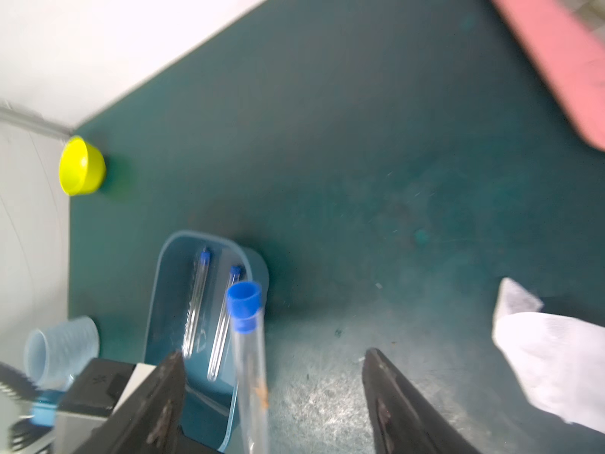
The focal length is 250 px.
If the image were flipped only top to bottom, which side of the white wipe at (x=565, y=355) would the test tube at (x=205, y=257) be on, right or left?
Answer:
left
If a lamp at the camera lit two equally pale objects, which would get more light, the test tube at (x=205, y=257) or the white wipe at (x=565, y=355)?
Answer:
the white wipe
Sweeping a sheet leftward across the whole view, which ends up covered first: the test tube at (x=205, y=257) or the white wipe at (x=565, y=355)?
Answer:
the white wipe
